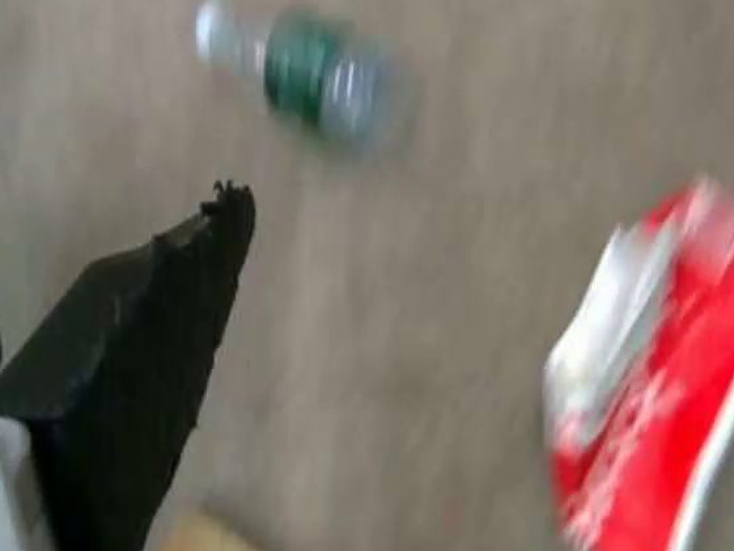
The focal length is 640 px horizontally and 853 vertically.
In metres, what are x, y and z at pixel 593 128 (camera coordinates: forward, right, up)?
(0.364, 0.137, 0.066)

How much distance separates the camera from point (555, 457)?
1.070ft

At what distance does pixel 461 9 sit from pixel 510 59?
4.9 centimetres

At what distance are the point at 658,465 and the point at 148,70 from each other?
44.4cm

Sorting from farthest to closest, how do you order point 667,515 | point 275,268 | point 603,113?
point 275,268 → point 603,113 → point 667,515

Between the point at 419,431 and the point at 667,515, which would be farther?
the point at 419,431

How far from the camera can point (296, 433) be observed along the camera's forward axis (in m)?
0.414

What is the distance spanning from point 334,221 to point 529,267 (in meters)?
0.136

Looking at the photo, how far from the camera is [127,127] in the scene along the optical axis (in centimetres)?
53.5

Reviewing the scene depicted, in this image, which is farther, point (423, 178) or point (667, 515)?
point (423, 178)

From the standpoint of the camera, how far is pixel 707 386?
29.4 centimetres

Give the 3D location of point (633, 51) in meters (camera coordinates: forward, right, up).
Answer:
(0.362, 0.163, 0.102)

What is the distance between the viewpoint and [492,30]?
407mm

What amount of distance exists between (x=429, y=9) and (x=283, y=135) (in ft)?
0.409

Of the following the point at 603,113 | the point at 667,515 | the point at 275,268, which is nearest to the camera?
the point at 667,515

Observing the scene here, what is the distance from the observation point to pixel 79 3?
1.951ft

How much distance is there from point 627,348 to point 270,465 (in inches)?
8.98

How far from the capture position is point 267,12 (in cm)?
49.4

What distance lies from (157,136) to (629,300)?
1.225ft

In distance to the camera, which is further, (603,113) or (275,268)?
(275,268)

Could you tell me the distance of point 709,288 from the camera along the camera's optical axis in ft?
0.977

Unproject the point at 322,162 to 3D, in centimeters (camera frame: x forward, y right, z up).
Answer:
(44.6, -2.9, 5.9)

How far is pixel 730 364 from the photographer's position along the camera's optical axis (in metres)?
0.292
